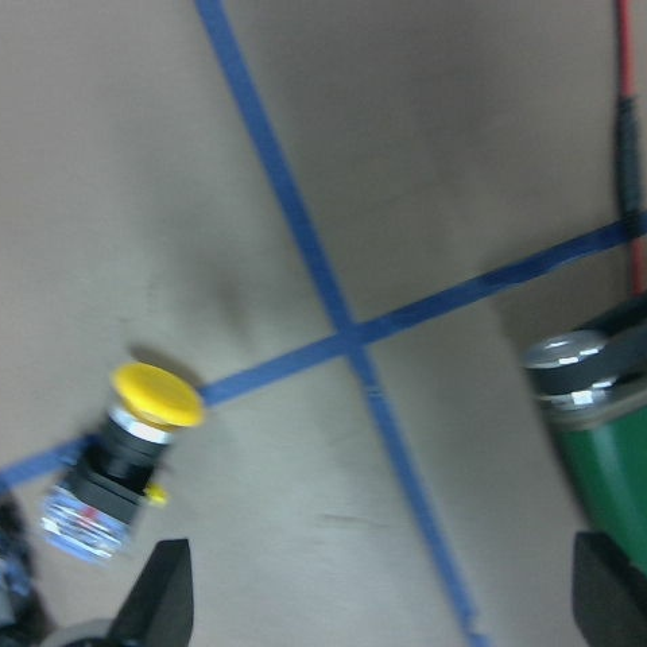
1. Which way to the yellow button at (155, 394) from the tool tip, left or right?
left
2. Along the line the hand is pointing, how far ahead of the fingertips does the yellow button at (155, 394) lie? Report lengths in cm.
9.2 cm
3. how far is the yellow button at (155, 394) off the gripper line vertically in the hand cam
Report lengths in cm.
2.0 cm up
